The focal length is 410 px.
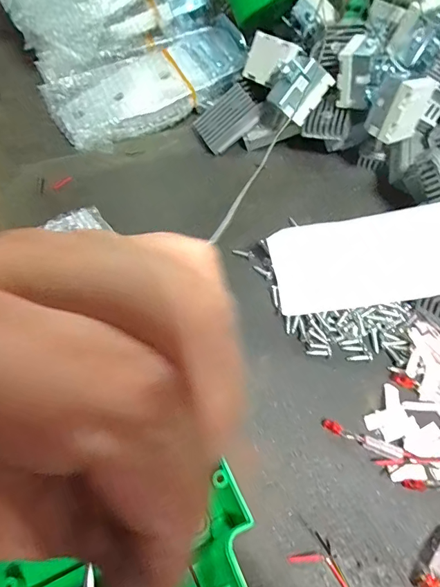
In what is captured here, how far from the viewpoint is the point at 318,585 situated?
0.182 meters

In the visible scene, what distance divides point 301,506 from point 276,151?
0.242m

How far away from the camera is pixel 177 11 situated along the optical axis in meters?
0.341

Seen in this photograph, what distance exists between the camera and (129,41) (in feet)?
1.139

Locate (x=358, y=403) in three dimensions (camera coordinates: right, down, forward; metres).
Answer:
(0.074, 0.059, 0.220)

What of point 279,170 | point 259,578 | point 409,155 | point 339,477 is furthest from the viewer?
point 279,170

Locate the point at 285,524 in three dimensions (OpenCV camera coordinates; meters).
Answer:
(0.031, 0.109, 0.194)

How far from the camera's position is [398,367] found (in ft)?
0.746

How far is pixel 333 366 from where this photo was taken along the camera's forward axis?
23.1 centimetres

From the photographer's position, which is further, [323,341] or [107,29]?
[107,29]

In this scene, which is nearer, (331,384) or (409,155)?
(331,384)

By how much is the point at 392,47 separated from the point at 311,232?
148mm

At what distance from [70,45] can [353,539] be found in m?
0.387

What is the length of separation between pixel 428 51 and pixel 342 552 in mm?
291

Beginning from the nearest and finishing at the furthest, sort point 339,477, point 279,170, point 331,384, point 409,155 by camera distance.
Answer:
1. point 339,477
2. point 331,384
3. point 409,155
4. point 279,170

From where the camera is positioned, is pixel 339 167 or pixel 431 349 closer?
pixel 431 349

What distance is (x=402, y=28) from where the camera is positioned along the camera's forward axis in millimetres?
260

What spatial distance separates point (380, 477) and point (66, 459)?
0.618 ft

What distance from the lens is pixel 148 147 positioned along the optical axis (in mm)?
317

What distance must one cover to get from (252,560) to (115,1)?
38.9 cm

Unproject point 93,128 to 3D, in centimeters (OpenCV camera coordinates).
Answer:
(-9.7, -12.6, 31.1)

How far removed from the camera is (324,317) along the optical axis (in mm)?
241

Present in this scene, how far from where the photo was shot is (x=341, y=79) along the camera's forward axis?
0.275 meters
